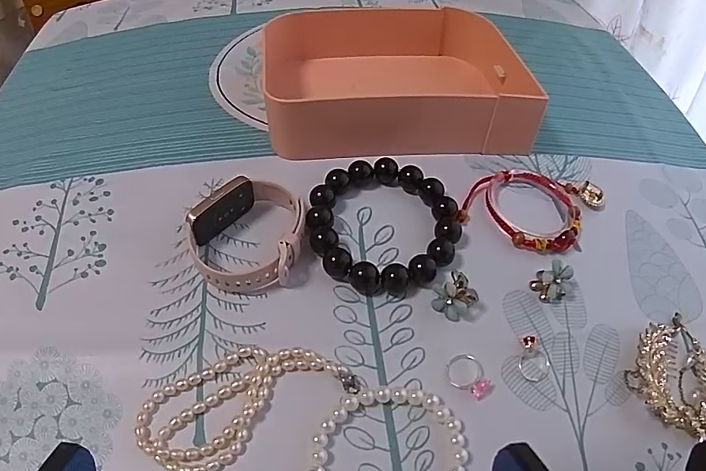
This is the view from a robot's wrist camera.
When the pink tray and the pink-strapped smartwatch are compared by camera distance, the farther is the pink tray.
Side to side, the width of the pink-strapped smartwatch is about 0.062 meters.
